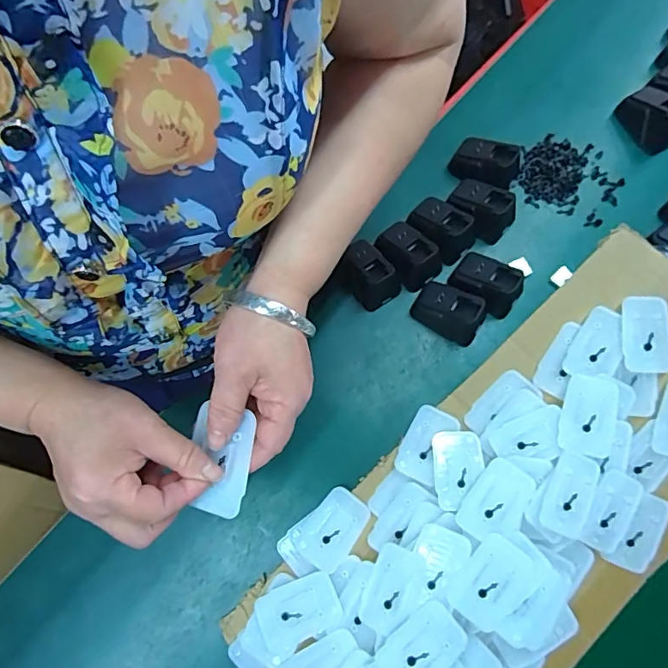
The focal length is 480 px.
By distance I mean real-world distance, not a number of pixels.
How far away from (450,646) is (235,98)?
400 millimetres

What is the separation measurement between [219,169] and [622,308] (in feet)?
1.277

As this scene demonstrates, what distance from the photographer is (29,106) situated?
0.177 m

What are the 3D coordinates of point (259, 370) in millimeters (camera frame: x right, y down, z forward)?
(-44, 22, 284)

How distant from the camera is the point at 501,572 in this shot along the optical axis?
1.253 ft

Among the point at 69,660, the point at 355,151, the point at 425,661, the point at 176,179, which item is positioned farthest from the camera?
the point at 69,660

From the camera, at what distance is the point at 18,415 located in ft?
0.894

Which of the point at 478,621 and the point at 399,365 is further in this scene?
the point at 399,365

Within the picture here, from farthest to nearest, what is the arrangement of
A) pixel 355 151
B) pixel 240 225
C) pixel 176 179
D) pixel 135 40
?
pixel 355 151, pixel 240 225, pixel 176 179, pixel 135 40

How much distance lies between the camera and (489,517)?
400 mm

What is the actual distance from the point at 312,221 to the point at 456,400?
0.821 ft

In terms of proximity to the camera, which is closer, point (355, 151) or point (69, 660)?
point (355, 151)

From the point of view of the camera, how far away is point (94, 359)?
332mm

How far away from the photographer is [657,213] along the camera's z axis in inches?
20.56

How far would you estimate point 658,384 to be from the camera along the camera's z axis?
44.0cm

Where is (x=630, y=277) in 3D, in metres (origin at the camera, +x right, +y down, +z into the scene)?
(0.270, -0.050, 0.451)

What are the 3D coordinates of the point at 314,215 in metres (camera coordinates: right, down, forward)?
(-0.012, -0.072, 0.301)

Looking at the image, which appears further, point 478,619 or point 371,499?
point 371,499

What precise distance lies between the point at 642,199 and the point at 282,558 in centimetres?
51.6

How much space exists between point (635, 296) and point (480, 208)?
165 millimetres

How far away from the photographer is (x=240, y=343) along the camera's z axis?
28.3cm

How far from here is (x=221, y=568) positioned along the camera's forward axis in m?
0.430

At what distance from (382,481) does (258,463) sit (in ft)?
0.586
